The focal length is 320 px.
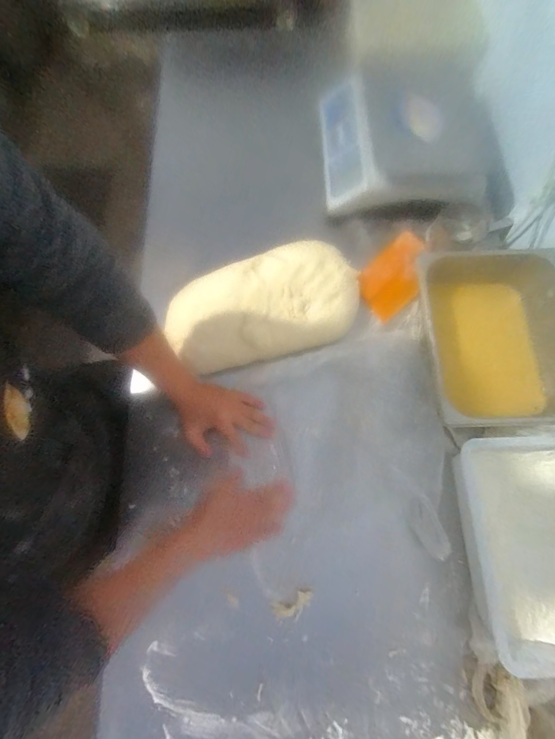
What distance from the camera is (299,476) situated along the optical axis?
1.910 ft

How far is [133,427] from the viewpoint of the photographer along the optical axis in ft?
1.997

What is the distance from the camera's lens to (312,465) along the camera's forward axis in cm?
58.4

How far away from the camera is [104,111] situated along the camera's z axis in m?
0.506

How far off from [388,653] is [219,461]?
40.8 cm

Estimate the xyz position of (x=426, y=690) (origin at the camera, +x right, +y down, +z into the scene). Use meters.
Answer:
(0.232, 0.500, 0.500)

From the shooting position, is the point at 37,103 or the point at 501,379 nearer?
the point at 37,103

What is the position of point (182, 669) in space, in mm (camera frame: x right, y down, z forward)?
(-151, 474, 507)

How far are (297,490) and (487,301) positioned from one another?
532 millimetres

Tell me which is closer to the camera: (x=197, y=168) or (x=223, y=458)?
(x=223, y=458)

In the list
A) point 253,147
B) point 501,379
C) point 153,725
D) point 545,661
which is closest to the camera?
point 545,661

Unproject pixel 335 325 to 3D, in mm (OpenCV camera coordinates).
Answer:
(110, -84, 607)

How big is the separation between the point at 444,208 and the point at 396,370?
1.214 ft

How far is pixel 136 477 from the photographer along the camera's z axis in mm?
581

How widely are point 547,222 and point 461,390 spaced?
373 mm

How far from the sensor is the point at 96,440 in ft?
1.935

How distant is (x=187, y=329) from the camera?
1.962 ft

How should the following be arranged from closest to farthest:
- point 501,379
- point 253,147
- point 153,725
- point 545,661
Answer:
1. point 545,661
2. point 153,725
3. point 501,379
4. point 253,147

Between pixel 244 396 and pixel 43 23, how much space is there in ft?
2.014

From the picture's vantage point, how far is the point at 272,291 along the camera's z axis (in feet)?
1.979

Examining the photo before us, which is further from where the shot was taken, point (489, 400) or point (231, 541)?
point (489, 400)

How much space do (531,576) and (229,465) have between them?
0.514m

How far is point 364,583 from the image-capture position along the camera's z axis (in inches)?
21.43
